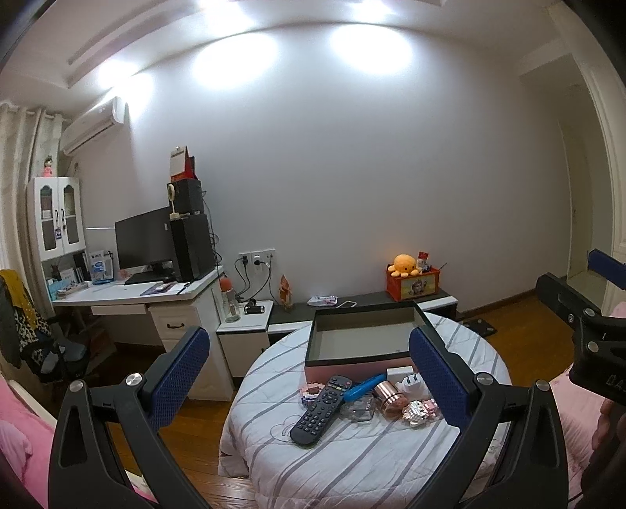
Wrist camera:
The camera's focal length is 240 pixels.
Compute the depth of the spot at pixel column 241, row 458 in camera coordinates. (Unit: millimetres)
It's 342 millimetres away.
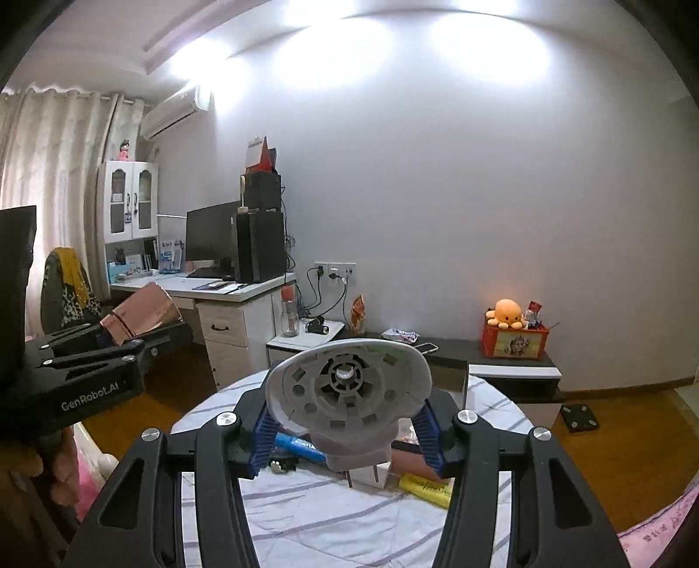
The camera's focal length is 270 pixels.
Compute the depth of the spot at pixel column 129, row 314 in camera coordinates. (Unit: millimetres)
It's 133 millimetres away.
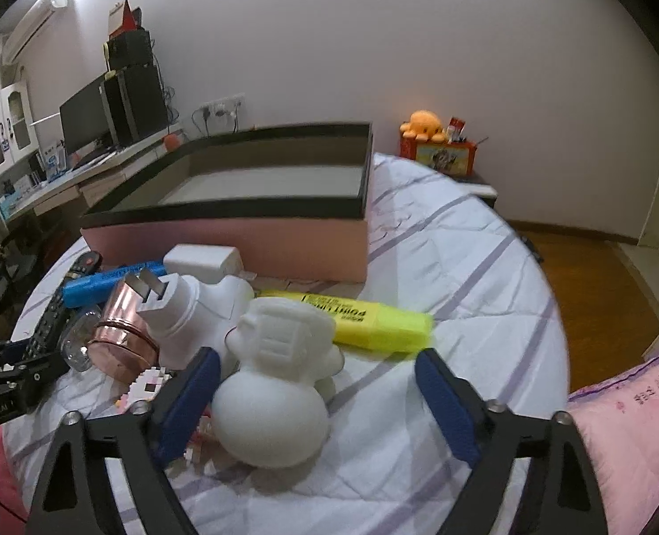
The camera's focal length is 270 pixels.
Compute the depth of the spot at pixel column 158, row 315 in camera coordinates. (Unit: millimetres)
It's 102 millimetres away.
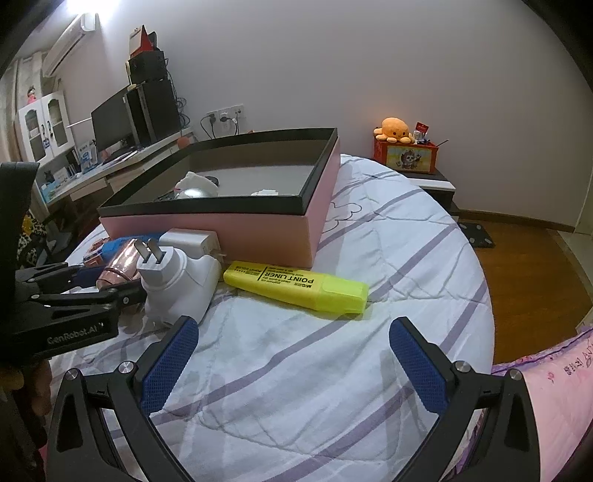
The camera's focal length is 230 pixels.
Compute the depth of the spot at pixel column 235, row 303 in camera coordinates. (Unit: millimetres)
It's 155 millimetres away.
